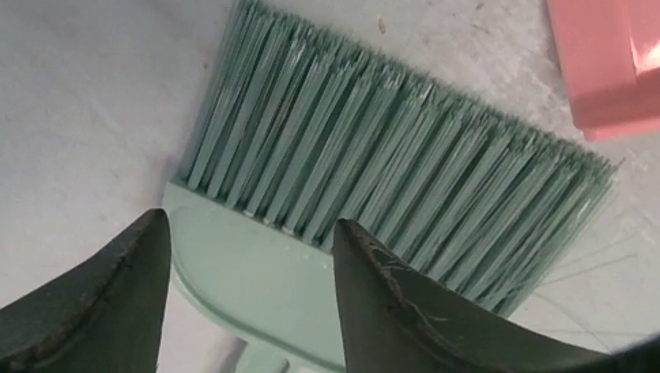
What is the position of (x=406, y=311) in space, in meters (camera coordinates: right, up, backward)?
(0.011, -0.018, -0.089)

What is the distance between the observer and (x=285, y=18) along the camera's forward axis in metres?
0.162

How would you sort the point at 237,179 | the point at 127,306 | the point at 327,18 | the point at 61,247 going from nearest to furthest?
the point at 127,306 → the point at 327,18 → the point at 237,179 → the point at 61,247

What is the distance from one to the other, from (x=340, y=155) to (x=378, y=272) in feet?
0.272

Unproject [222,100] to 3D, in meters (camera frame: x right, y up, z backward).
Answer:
(-0.033, 0.027, -0.176)

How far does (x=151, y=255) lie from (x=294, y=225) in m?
0.079

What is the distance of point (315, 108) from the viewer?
0.176 m

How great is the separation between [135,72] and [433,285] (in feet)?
0.390

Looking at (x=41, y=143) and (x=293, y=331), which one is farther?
(x=293, y=331)

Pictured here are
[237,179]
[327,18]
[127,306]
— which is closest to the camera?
[127,306]

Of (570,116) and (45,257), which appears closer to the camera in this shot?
(570,116)

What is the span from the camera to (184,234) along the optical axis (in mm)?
206

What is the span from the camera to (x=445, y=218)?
18.8 cm

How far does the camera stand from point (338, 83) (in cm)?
16.7

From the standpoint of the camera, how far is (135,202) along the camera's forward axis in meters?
0.201

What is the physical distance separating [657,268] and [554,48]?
3.16 inches

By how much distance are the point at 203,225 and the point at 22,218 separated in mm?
73

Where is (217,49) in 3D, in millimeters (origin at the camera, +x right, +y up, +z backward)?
(-34, 41, -169)

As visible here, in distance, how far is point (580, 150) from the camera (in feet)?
0.574

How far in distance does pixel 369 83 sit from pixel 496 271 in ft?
0.248

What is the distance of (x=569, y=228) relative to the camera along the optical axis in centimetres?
18.8

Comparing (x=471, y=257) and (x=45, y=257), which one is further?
(x=45, y=257)

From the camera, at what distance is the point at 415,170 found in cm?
18.2
